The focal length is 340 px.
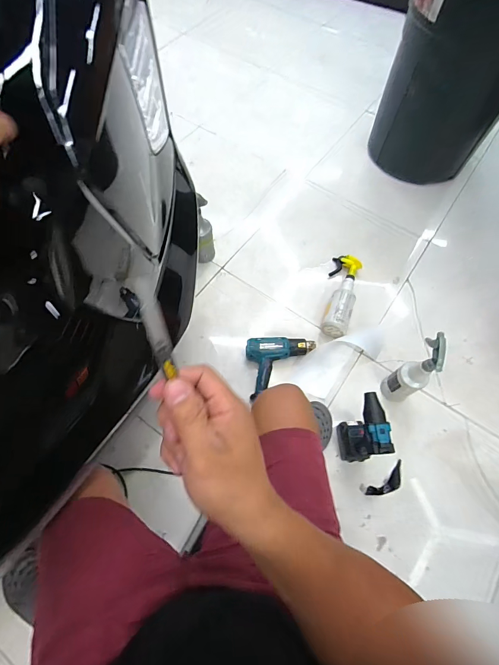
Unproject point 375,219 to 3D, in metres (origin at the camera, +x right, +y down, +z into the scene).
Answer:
(0.559, -0.501, 1.517)

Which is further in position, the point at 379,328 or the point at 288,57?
the point at 288,57

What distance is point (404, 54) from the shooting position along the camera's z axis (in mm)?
1194

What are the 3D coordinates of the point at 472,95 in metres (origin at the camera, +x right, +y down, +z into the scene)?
(0.755, -0.803, 1.153)

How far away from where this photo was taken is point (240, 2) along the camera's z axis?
200.4cm

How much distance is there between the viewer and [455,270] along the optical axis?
1.408 meters

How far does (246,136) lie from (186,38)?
905mm

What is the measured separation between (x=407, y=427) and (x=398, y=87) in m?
1.224

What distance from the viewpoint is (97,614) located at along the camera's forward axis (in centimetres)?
43.0

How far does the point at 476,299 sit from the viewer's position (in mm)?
1328

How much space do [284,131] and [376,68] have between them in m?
0.561

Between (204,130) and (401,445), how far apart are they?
161.0cm

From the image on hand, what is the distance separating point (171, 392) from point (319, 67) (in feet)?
7.362

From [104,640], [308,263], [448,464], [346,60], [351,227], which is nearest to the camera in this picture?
[104,640]

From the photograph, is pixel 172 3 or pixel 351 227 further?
pixel 172 3

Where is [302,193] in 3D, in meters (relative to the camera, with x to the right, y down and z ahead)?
(0.248, -0.649, 1.586)

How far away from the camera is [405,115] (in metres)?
1.313

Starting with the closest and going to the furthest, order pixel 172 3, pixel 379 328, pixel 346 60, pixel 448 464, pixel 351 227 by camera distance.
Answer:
1. pixel 448 464
2. pixel 379 328
3. pixel 351 227
4. pixel 346 60
5. pixel 172 3

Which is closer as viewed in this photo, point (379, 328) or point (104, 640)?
point (104, 640)

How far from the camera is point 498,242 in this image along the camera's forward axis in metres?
1.343

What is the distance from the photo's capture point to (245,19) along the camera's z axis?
200.3 cm

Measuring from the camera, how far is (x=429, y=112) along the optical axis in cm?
126.5

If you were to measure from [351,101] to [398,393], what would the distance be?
5.030 ft
